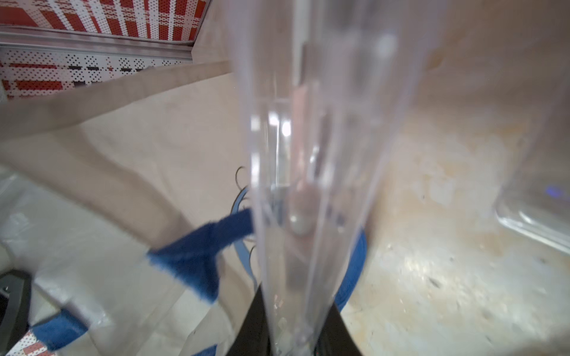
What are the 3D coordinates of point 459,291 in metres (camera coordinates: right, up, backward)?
(0.107, -0.066, -0.122)

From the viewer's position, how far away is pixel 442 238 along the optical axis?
12.4 cm

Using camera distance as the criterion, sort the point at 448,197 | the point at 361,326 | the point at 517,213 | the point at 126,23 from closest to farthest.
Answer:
the point at 517,213 < the point at 448,197 < the point at 361,326 < the point at 126,23

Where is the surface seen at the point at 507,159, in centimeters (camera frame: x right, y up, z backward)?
(10.7, 0.7, -9.5)

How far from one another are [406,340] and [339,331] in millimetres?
144

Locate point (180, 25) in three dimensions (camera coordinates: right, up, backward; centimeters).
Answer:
(-26.5, 35.9, -50.8)

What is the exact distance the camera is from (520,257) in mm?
98

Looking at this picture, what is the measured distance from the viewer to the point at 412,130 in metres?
0.127

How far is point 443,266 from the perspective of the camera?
0.127 m

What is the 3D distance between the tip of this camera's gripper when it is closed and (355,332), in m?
0.165

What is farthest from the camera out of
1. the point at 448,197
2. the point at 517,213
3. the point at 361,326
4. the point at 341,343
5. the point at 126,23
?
the point at 126,23

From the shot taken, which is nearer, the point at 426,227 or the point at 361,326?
the point at 426,227

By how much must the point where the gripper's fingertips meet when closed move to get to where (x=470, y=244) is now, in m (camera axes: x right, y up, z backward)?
(0.106, 0.014, -0.018)

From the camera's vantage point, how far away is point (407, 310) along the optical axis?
153 mm

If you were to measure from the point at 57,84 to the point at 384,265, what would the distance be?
77.6 centimetres

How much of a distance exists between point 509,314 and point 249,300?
0.750ft

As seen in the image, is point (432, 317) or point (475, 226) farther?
point (432, 317)

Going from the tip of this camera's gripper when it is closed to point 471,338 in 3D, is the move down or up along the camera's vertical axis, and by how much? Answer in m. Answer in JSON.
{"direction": "down", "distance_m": 0.042}

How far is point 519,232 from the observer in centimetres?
9.7

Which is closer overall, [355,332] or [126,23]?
[355,332]

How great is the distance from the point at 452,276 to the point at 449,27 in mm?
134

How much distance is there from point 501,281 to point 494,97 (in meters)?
0.089

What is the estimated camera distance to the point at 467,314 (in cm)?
12.1

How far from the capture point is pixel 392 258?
0.507ft

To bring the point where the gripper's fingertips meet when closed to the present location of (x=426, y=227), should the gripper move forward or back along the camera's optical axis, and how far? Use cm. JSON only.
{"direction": "forward", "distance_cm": 3.6}

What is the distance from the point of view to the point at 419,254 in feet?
0.451
